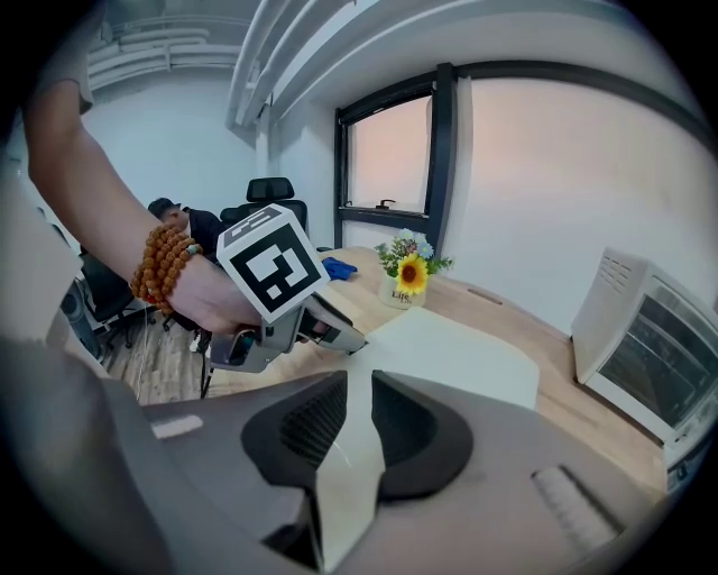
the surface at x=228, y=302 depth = 4.7 inches
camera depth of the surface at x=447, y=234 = 33.5 inches
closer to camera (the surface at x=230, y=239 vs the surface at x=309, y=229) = the surface at x=230, y=239
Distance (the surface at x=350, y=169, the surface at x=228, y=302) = 57.5 inches
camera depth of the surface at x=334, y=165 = 46.8 inches
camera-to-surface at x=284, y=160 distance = 53.2 inches
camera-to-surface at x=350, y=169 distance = 47.5 inches
